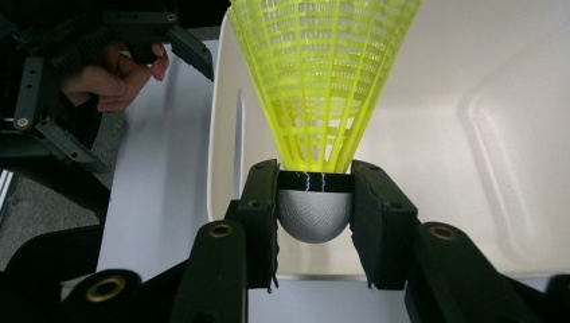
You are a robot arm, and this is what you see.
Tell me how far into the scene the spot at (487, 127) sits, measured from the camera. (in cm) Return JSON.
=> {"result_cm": 29.5}
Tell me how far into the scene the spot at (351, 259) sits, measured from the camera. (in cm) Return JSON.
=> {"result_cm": 25.9}
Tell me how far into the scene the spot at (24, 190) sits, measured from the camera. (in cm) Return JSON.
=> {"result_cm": 102.8}
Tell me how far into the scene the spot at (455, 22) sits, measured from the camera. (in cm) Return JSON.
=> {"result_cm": 23.0}
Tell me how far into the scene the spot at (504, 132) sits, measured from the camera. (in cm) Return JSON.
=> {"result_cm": 28.2}
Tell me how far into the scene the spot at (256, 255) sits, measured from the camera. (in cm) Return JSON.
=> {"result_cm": 7.5}
